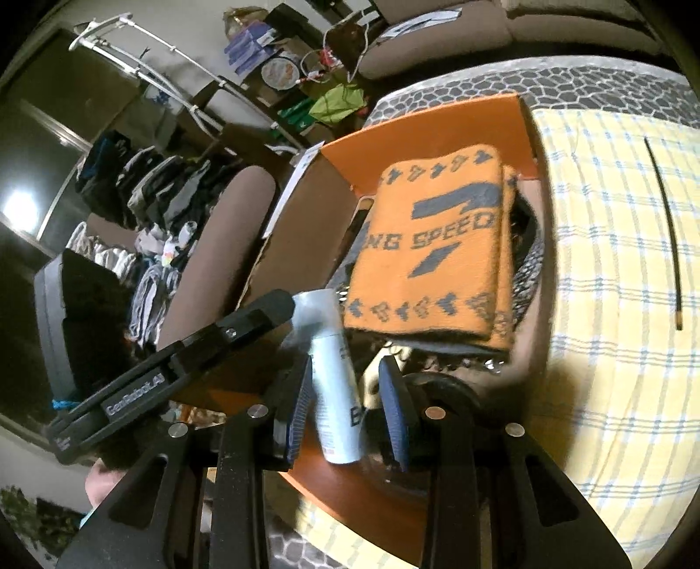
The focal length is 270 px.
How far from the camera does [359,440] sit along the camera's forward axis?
0.520ft

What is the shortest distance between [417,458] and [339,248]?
261mm

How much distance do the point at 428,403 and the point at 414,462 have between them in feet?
0.08

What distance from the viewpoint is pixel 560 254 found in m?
0.16

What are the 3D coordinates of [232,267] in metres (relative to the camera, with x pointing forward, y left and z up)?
(0.740, 0.324, 0.069)

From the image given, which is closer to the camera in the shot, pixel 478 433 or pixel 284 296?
pixel 478 433

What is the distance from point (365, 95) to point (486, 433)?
4.370ft

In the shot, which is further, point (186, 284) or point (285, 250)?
point (186, 284)

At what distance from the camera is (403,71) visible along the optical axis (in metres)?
0.71

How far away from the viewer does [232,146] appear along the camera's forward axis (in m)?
0.73

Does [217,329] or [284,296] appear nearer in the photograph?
[217,329]

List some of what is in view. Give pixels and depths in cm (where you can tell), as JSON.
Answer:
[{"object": "yellow checked cloth", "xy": [613, 263]}, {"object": "folded orange towel", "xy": [438, 245], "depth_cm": 14.6}]

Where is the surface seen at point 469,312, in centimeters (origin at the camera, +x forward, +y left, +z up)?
(11.2, -5.7, -0.9)

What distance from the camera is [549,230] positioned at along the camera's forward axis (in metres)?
0.17

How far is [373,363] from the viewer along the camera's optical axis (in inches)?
7.24

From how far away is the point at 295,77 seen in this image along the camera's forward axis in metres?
1.14

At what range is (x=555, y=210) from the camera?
0.566 ft

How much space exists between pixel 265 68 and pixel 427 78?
39.08 inches
